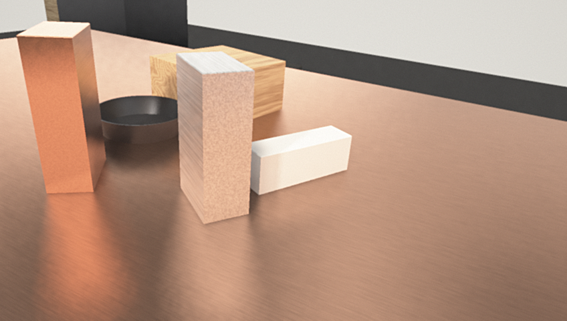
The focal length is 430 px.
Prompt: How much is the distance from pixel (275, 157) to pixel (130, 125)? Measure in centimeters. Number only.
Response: 19

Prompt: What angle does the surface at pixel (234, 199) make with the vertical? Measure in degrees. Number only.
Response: 0

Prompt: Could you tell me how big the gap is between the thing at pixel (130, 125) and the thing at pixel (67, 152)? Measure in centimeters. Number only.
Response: 4

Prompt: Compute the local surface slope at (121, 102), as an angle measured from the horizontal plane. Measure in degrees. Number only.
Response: 76

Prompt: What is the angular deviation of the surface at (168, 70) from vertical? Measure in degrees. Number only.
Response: 0

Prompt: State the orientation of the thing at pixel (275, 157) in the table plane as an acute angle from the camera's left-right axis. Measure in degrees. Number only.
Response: 36

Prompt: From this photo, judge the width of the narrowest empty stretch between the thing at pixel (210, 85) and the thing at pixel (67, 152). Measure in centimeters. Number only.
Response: 8

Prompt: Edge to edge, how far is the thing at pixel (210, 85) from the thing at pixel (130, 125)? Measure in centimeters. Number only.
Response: 11

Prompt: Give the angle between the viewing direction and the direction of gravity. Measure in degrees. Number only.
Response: 64

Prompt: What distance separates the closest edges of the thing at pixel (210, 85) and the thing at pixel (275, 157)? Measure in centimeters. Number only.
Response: 2

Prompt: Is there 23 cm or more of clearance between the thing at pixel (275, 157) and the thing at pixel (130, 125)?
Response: nope

